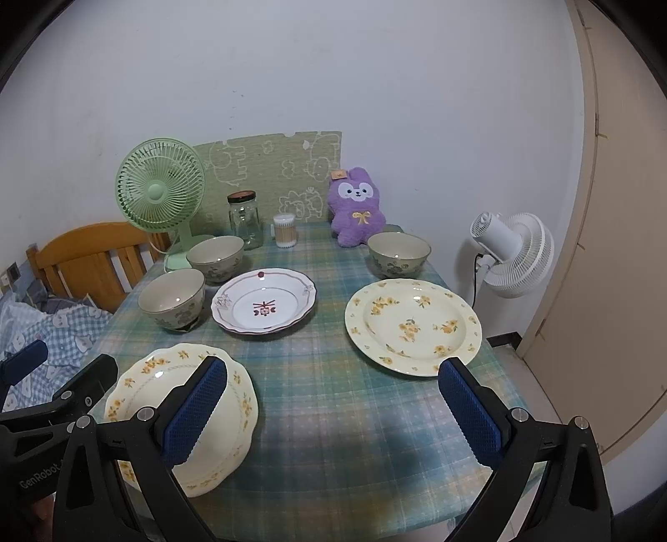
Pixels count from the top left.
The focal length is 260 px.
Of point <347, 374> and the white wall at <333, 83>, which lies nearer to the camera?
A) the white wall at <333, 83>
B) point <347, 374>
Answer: B) point <347, 374>
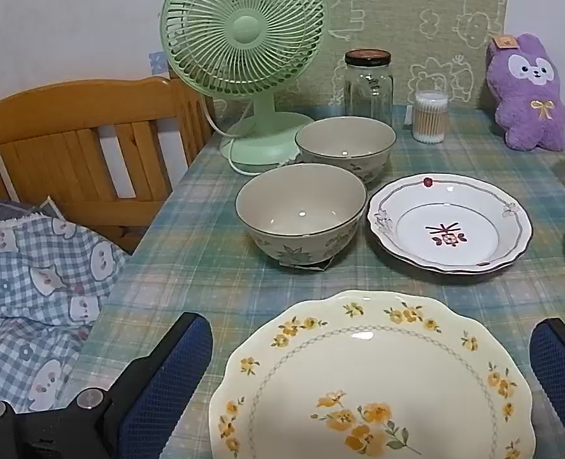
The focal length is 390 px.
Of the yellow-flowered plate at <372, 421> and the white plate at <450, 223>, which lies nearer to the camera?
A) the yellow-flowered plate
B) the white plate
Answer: A) the yellow-flowered plate
